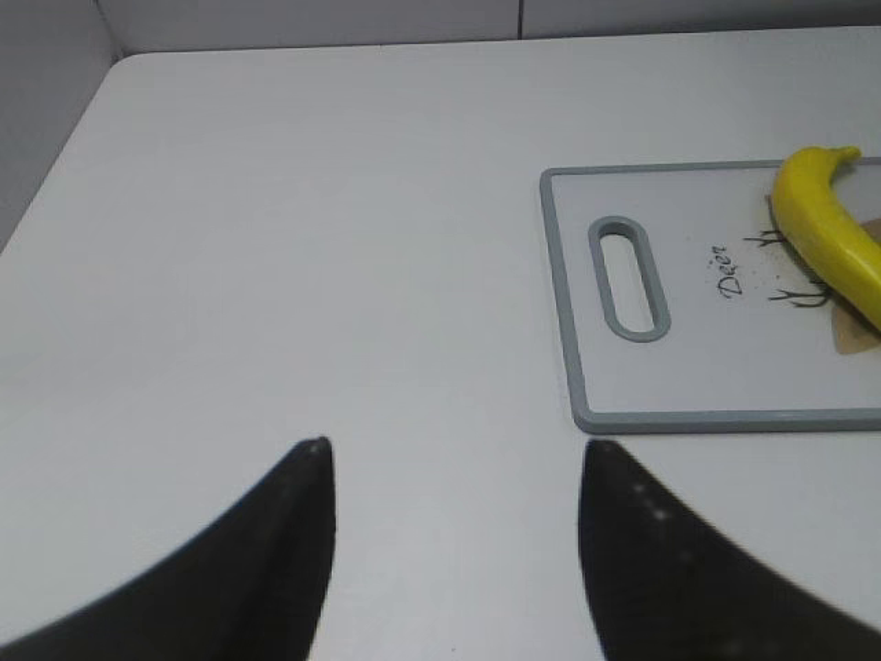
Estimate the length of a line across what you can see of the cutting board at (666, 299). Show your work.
Real size: about 17.1 cm
Opposite edges: (556, 304), (832, 294)
Size in pixels = sqrt((832 - 556)^2 + (304 - 294)^2) = 276 px
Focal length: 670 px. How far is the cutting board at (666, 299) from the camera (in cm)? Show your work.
Depth = focal length * real size / size in pixels = 670 * 17.1 / 276 = 41.5 cm
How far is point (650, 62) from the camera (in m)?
0.62
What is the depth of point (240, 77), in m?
0.63
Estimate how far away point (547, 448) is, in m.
0.37
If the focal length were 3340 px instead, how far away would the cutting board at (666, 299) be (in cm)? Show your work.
Depth = focal length * real size / size in pixels = 3340 * 17.1 / 276 = 206.9 cm
